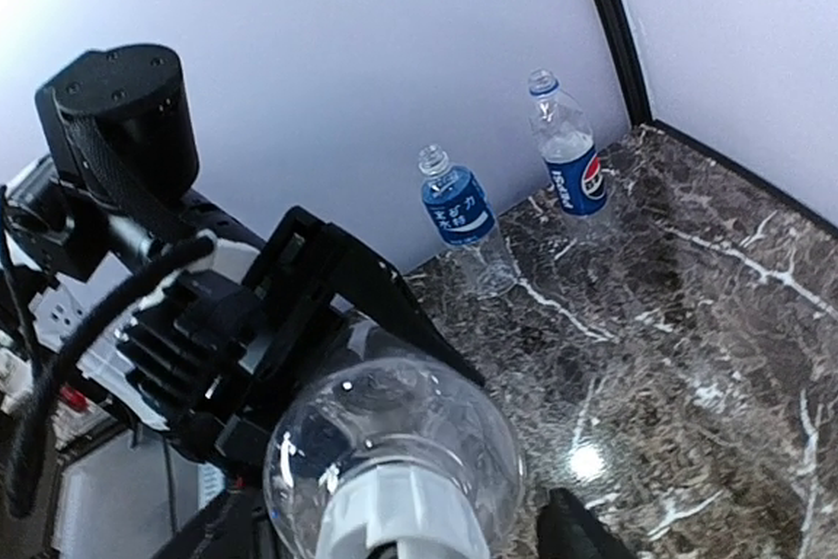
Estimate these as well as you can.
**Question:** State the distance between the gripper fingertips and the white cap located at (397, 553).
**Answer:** 24 mm

